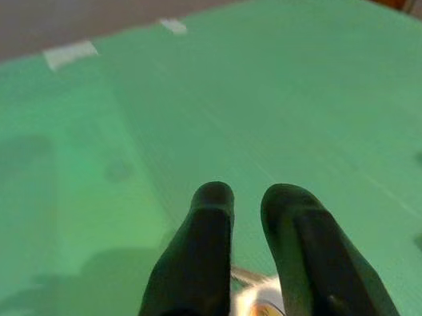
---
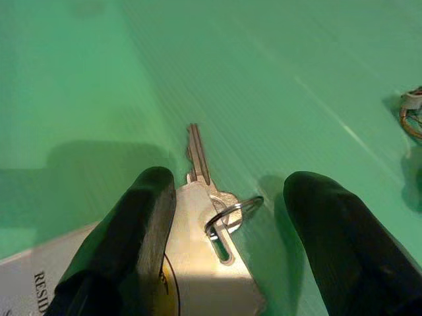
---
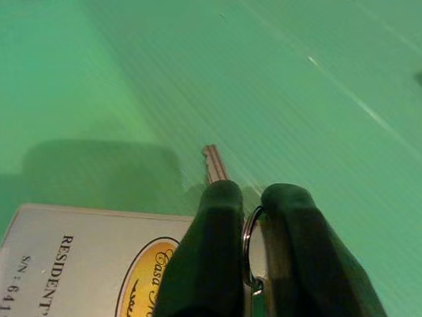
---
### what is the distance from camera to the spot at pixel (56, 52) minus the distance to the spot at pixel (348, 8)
About -2.3 cm

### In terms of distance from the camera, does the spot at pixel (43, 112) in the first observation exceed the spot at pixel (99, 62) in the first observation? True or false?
False

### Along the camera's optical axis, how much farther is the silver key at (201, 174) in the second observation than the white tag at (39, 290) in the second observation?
About 3.1 cm

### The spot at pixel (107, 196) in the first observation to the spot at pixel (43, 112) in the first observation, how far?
About 10.4 cm

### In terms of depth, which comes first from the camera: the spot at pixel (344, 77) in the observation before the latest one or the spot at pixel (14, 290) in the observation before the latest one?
The spot at pixel (14, 290) in the observation before the latest one

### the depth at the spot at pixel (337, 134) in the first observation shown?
About 22.3 cm

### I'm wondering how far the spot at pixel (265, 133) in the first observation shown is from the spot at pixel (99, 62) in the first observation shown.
About 16.9 cm

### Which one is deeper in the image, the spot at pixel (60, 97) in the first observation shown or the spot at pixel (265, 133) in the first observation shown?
The spot at pixel (60, 97) in the first observation shown

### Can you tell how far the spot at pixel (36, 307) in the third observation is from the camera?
About 8.5 cm

